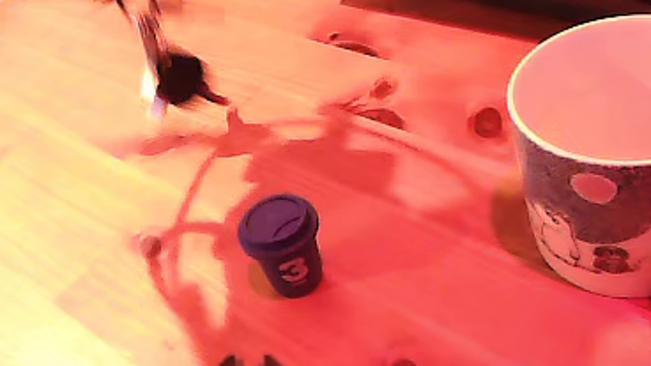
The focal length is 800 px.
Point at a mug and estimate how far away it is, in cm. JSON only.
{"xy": [632, 110], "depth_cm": 33.3}
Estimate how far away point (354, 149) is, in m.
0.440
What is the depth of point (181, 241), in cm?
43.0
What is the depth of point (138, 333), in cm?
39.4
